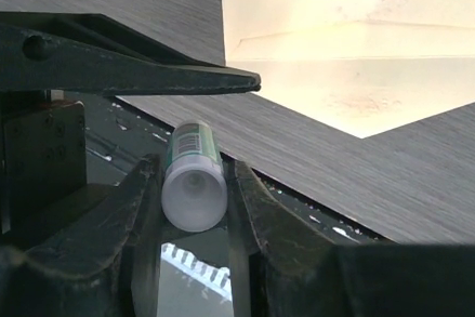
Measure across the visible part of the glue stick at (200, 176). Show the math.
Actual size ≈ 1.5 cm
Edge pixels: (166, 176), (223, 176)
Size in pixels = 223 - 166 = 57 px
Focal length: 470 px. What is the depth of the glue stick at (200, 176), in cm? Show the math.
Depth = focal length × actual size / size in pixels = 470 × 1.5 / 57 = 12.4 cm
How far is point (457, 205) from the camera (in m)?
0.34
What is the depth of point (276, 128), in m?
0.38
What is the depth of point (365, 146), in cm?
35.8
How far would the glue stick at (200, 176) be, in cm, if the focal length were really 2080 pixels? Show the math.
Depth = focal length × actual size / size in pixels = 2080 × 1.5 / 57 = 54.7 cm
